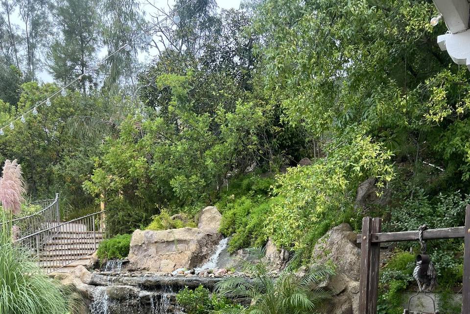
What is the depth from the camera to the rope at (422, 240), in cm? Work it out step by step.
Edges: (423, 224), (422, 254)
Real span across the line of sight ≈ 26.5 cm
Span in pixels = √((423 - 422)² + (254 - 224)²) = 30 px
Focal length ≈ 430 px
Depth = focal length × real span / span in pixels = 430 × 26.5 / 30 = 379.8 cm
